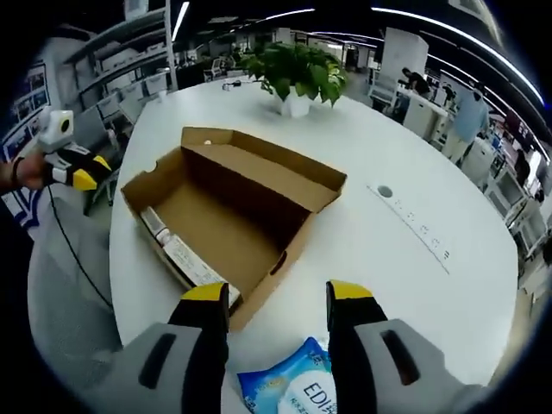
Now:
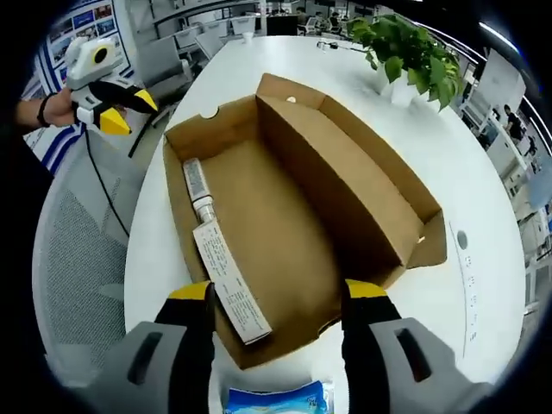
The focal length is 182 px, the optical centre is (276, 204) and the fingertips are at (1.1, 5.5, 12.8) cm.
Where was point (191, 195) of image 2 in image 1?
[152, 232]
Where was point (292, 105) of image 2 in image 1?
[210, 146]
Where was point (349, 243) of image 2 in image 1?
[278, 224]
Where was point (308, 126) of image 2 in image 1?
[223, 157]
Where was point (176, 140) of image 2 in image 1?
[130, 195]
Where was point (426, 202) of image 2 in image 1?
[332, 176]
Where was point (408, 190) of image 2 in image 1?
[318, 176]
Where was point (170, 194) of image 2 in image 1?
[139, 229]
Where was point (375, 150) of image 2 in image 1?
[283, 159]
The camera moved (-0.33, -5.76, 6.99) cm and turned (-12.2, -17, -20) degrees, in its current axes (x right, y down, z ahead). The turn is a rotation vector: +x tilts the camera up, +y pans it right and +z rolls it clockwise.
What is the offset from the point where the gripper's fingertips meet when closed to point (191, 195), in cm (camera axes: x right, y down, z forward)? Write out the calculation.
Same point in image 1: (152, 232)
Lens distortion: too large to triangulate
Depth by eye ≈ 22.5 cm
Right of the camera ≈ -11.5 cm
Down from the camera ≈ -1.2 cm
Offset = (right, down, depth) - fingertips = (-11.5, -1.2, 22.5) - (1.1, 5.5, 12.8) = (-12.6, -6.7, 9.7) cm
Between the fingers? no
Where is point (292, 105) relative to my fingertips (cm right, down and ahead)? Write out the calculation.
Same point in image 1: (210, 146)
Lens distortion: too large to triangulate
Depth by eye ≈ 27.1 cm
Right of the camera ≈ 2.7 cm
Down from the camera ≈ -16.4 cm
Offset = (right, down, depth) - fingertips = (2.7, -16.4, 27.1) - (1.1, 5.5, 12.8) = (1.6, -21.9, 14.3) cm
Between the fingers? no
